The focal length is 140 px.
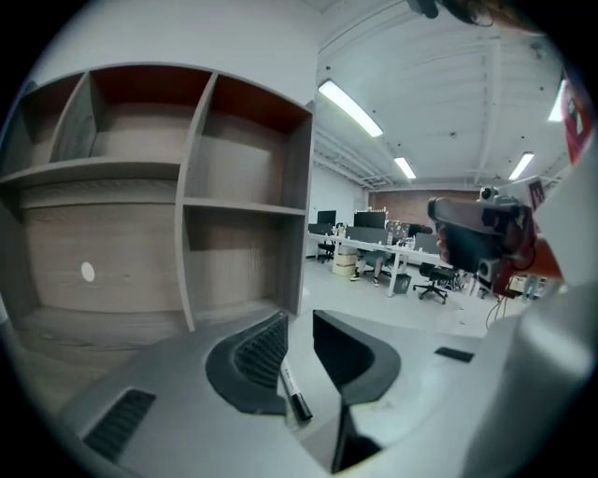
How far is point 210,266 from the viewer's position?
0.325 meters

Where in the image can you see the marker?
(291,393)

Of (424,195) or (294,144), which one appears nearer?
(294,144)

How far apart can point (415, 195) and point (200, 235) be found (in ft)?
17.541

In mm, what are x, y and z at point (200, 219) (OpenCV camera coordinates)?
(-242, -48, 298)

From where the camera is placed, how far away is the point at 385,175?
141.86 inches

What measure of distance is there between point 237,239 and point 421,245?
2.117 meters

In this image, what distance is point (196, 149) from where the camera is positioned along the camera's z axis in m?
0.253

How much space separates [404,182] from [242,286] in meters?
5.289

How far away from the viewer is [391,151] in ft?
8.122

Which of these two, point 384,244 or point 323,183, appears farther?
point 323,183

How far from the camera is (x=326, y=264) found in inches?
137.04

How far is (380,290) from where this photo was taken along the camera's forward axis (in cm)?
209.5

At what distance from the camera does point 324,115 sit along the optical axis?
1869 mm

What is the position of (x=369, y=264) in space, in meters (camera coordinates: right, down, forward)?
(1.306, 0.480, 2.491)

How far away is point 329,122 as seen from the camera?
6.719 ft

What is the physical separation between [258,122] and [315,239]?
3.596 metres

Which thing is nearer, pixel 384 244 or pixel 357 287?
pixel 384 244
